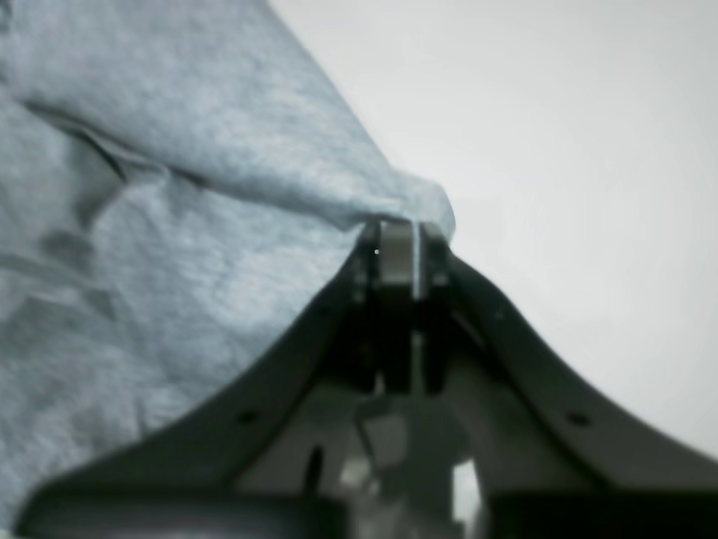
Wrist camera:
(1) What is the depth value of the pale table seen at x=639, y=188? Answer in a sentence.
Solution: I'd estimate 23.6 cm.
(2) Say the depth of the spot at x=459, y=168. Tell me briefly.
Solution: Roughly 22.9 cm.
(3) I want to know how far the spot at x=508, y=187 is from the camera. Tell me briefly.
Solution: Estimated at 23.0 cm.
(4) Give the depth of the spot at x=610, y=99 relative to the camera. Tell me briefly.
Solution: 24.2 cm.
(5) Tell me the distance from the camera to the spot at x=596, y=328. Tell me briefly.
Solution: Maybe 22.4 cm.
(6) Please report the distance between the lens and the spot at x=645, y=406. Tell me briefly.
Solution: Looks like 21.8 cm.
(7) Guess how far the spot at x=622, y=140 is from the lens. Tell me briefly.
Solution: Around 23.9 cm.
